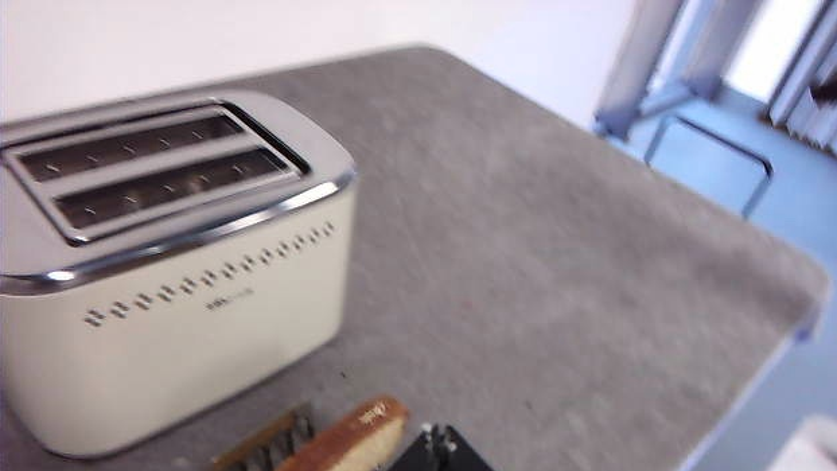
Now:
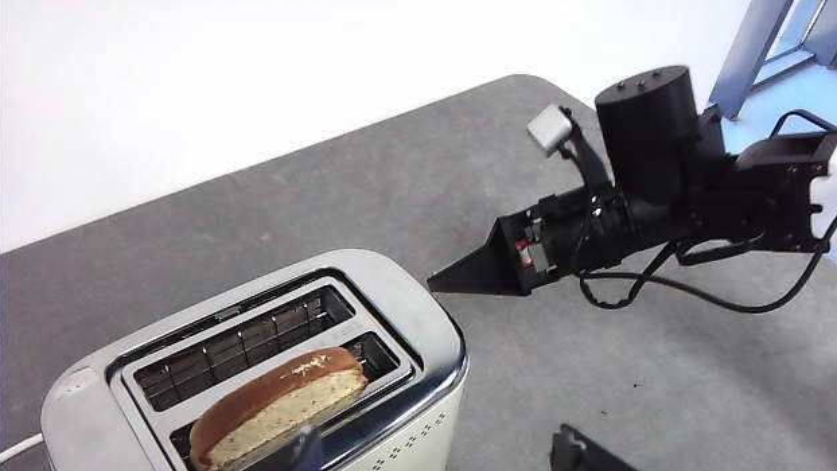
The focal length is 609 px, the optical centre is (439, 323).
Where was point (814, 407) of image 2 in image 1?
[680, 293]
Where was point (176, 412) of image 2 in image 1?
[58, 183]
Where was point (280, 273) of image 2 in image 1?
[169, 99]
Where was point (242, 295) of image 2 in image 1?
[129, 111]
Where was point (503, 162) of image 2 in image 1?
[403, 105]
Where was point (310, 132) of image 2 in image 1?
[212, 67]
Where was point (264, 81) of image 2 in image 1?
[165, 4]
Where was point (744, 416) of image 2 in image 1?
[619, 298]
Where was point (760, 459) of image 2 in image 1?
[633, 329]
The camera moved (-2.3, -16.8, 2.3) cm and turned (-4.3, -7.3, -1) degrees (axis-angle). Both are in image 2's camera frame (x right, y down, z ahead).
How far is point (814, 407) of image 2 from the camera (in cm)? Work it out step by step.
Match in image 1: (680, 293)
Lens distortion: small
Without the rotation = (680, 293) rotated by (4.3, 7.3, 1) degrees = (778, 249)
Disparity in y = 249 - 407 = -158 px
Pixels from centre = 249 - 323 = -74 px
Depth = (focal length * move down - pixels from centre * move ahead) / disparity = (609 * (-16.8) - (-74) * 2.3) / (-158) = (-10231.2 - (-170.2)) / (-158) = -10061 / (-158) = 63.7 cm
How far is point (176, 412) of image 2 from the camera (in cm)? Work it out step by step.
Match in image 1: (58, 183)
Lens distortion: small
Without the rotation = (58, 183) rotated by (4.3, 7.3, 1) degrees = (155, 139)
Disparity in y = 139 - 412 = -273 px
Pixels from centre = 139 - 323 = -184 px
Depth = (focal length * move down - pixels from centre * move ahead) / disparity = (609 * (-16.8) - (-184) * 2.3) / (-273) = (-10231.2 - (-423.2)) / (-273) = -9808 / (-273) = 35.9 cm
